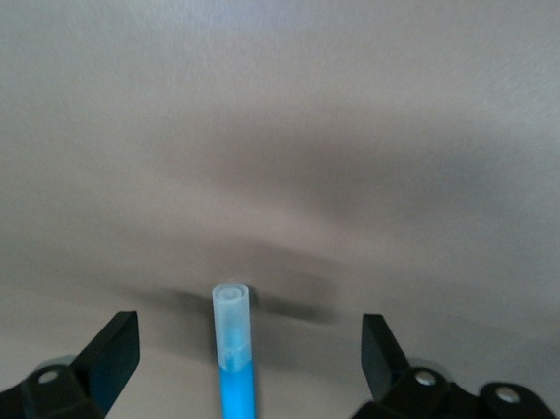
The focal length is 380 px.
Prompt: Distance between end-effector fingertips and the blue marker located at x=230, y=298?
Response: 0.6 in.

